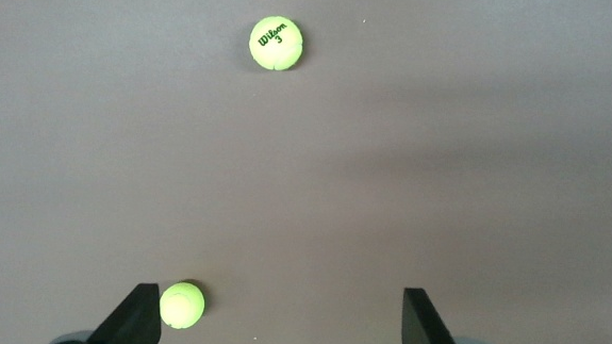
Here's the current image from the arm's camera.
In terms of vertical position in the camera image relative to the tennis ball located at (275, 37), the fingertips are further down.
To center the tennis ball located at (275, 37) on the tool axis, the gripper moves 3.1 cm to the left and 17.6 cm up.
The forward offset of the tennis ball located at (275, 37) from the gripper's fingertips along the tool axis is 36.4 cm.
